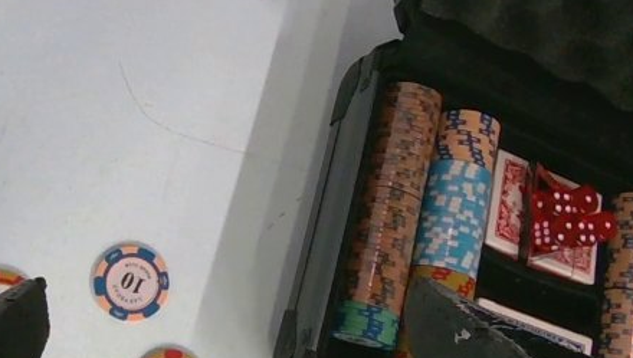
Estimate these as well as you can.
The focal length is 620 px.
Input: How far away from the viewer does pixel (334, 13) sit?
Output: Roughly 42cm.
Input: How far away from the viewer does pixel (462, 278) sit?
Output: Roughly 36cm.
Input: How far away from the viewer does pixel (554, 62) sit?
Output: Roughly 41cm.
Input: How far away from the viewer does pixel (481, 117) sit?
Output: Roughly 39cm.
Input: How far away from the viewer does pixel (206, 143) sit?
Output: Roughly 36cm.
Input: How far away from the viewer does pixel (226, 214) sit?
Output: Roughly 35cm.
